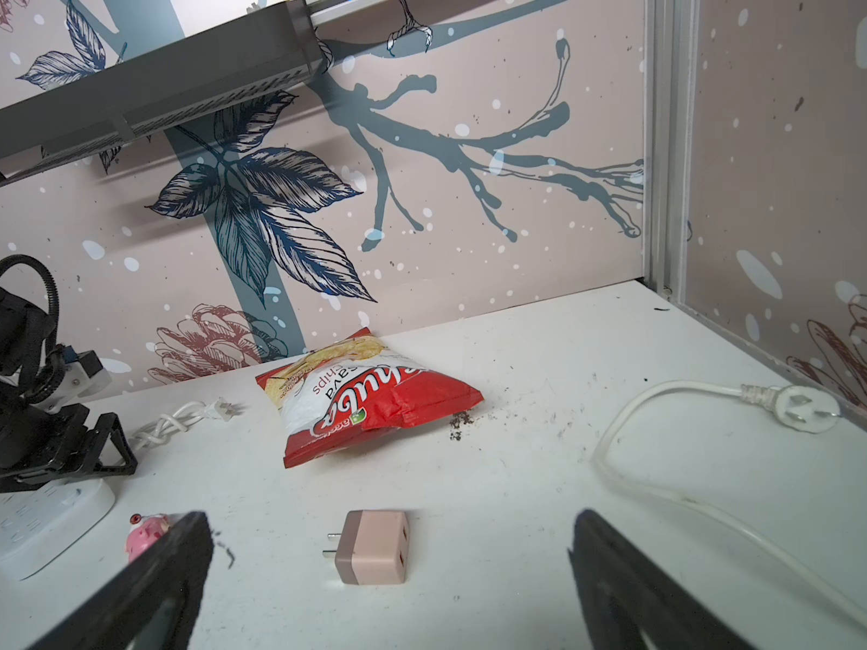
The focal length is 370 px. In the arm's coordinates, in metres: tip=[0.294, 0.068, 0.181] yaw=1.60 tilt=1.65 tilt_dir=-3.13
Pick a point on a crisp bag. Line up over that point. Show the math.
Crisp bag: at (355, 391)
Where the gripper would land: below the image
Offset right in the image ≈ -0.059 m
Offset up in the image ≈ 0.245 m
Image right, in the arm's axes = (cos(yaw), sin(yaw)) = (cos(1.60), sin(1.60)) = (-0.029, 1.000)
Image up, in the arm's axes = (-sin(yaw), cos(yaw)) = (-1.000, -0.029)
Move = offset right · image right + offset up · image up = -0.059 · (-0.029, 1.000) + 0.245 · (-1.000, -0.029) = (-0.243, -0.066) m
Target = tip + move = (0.294, 0.068) + (-0.243, -0.066) = (0.051, 0.002) m
Length of the move = √((-0.243)² + (-0.066)²) = 0.252 m
Lined up before the move (within 0.02 m)? 0.252 ≥ 0.02, so no
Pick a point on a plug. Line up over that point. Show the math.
Plug: at (369, 556)
Where the gripper would land: below the image
Offset right in the image ≈ -0.049 m
Offset up in the image ≈ 0.104 m
Image right, in the arm's axes = (cos(yaw), sin(yaw)) = (cos(1.60), sin(1.60)) = (-0.029, 1.000)
Image up, in the arm's axes = (-sin(yaw), cos(yaw)) = (-1.000, -0.029)
Move = offset right · image right + offset up · image up = -0.049 · (-0.029, 1.000) + 0.104 · (-1.000, -0.029) = (-0.103, -0.052) m
Target = tip + move = (0.294, 0.068) + (-0.103, -0.052) = (0.191, 0.016) m
Length of the move = √((-0.103)² + (-0.052)²) = 0.115 m
Lined up before the move (within 0.02 m)? 0.115 ≥ 0.02, so no
